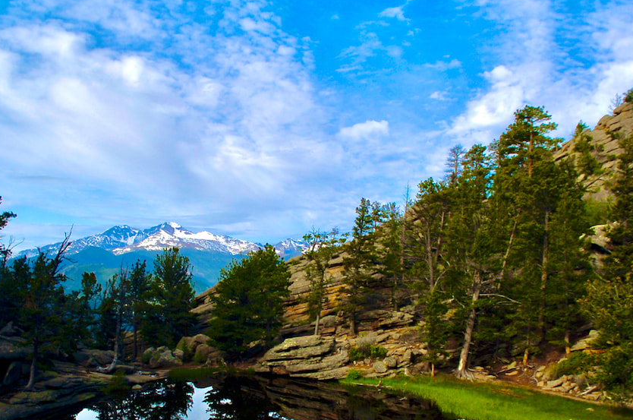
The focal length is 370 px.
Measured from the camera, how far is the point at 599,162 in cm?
6820

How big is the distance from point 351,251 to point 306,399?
93.3 ft

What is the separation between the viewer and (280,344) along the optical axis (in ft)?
189

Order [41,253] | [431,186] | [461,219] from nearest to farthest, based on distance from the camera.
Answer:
[41,253] < [461,219] < [431,186]

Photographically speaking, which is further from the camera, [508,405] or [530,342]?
[530,342]

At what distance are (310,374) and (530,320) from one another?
91.4ft

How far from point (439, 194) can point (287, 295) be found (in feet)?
101

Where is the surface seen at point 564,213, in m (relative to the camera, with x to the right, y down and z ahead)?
(26.98, 0.47, 40.79)

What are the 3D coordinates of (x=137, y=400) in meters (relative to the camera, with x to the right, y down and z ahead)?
(-18.04, 19.36, 36.81)

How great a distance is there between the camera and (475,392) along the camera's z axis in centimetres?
3498

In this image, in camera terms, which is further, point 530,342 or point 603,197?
point 603,197

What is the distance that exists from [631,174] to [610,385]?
28.5 meters

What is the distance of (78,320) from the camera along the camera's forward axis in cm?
4369

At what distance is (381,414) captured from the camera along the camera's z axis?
1183 inches

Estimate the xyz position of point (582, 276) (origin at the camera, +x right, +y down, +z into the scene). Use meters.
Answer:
(28.56, 7.21, 39.84)

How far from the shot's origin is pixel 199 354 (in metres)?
62.6

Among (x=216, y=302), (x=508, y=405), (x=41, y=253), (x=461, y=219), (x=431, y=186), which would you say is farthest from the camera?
(x=216, y=302)

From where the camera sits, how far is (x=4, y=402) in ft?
99.2

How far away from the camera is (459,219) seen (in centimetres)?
4508

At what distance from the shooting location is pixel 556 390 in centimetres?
3396

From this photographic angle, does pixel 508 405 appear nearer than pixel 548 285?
Yes

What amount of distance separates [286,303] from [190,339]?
61.4 feet

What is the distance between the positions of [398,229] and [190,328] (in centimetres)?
4578
